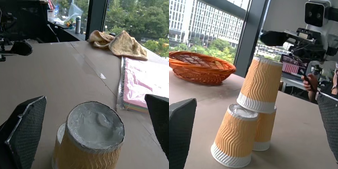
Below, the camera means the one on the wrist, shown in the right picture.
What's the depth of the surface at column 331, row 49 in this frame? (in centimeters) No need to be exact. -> 38
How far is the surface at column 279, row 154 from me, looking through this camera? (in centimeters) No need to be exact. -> 33
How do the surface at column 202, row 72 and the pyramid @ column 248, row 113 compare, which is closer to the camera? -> pyramid @ column 248, row 113
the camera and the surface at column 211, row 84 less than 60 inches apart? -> yes
